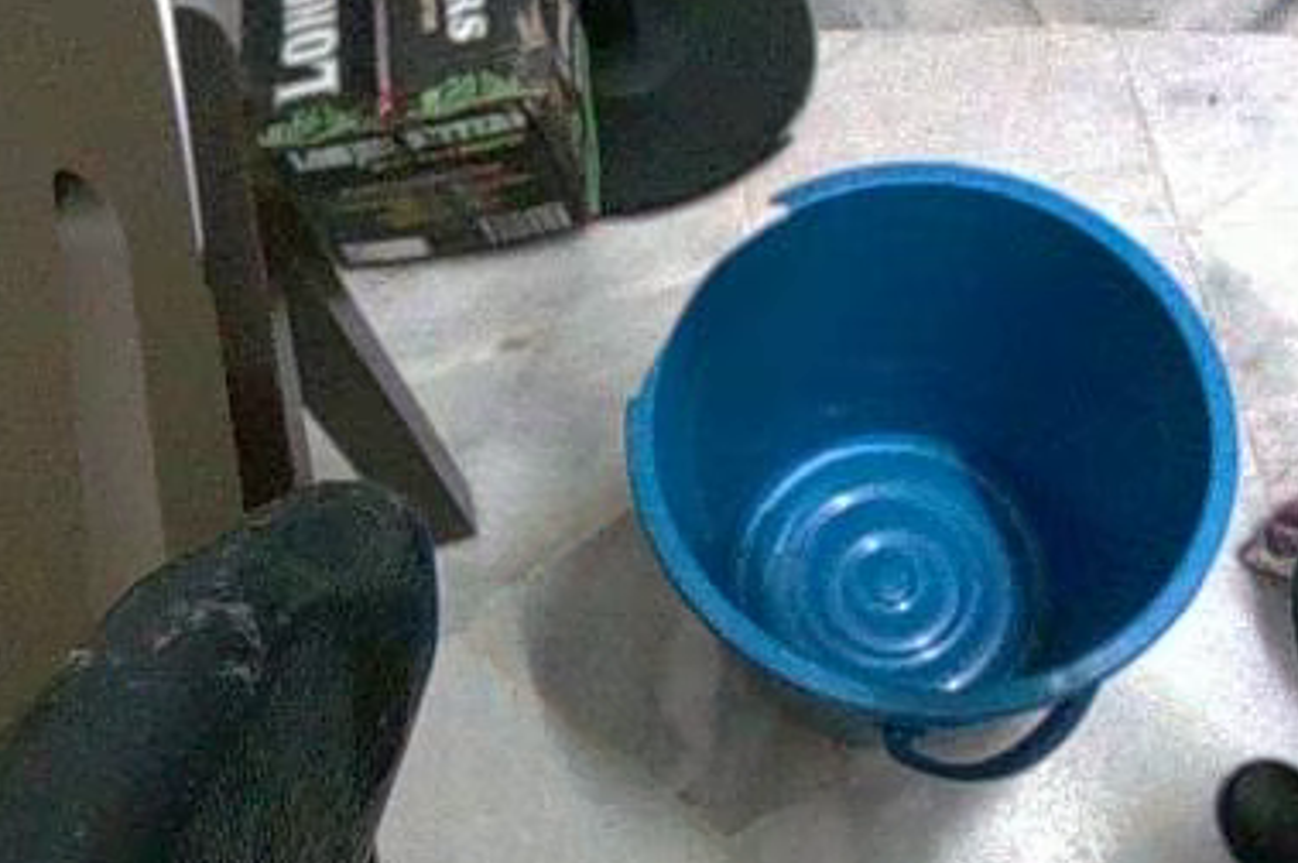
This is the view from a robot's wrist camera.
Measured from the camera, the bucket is 83cm away.
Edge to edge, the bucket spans 26cm.
